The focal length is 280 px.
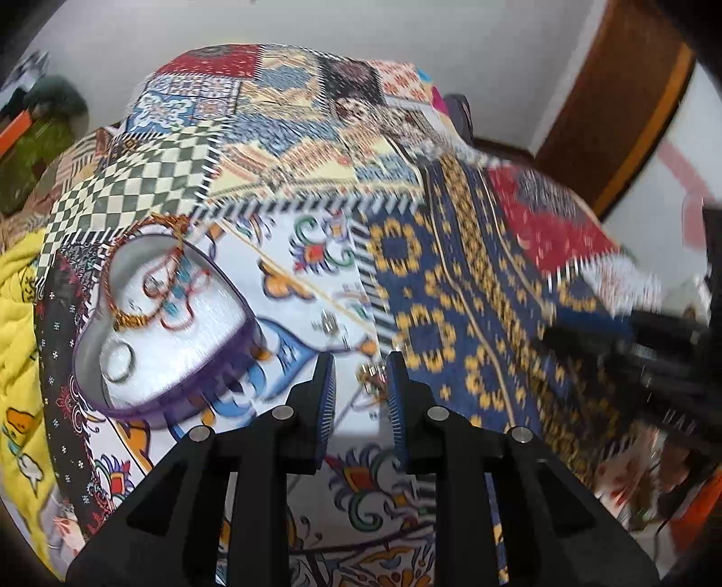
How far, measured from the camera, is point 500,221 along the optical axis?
0.236 metres

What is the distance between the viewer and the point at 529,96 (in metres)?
1.285

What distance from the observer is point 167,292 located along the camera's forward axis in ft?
0.382

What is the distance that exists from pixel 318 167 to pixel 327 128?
74 millimetres

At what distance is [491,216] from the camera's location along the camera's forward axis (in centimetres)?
23.3

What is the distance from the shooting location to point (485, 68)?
1.114 meters

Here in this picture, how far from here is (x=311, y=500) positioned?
95 millimetres

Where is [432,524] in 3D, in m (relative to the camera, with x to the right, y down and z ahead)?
(0.034, 0.114, 0.097)

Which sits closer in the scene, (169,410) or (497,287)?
(169,410)

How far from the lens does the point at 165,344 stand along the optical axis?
0.104m

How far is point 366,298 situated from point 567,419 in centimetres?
17.1

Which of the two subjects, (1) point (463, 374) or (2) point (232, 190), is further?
(2) point (232, 190)

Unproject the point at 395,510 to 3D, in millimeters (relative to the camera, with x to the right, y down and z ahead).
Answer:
(15, 104, 100)

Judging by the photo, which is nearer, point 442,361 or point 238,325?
point 238,325

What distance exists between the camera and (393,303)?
6.80 inches

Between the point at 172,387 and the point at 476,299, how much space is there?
19.3 cm

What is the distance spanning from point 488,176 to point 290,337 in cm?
24.7

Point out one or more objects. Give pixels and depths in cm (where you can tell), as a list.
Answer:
- purple heart-shaped tin [172, 407]: 9.5 cm
- yellow blanket [18, 316]
- silver ring [120, 361]
- ornate ring [372, 377]
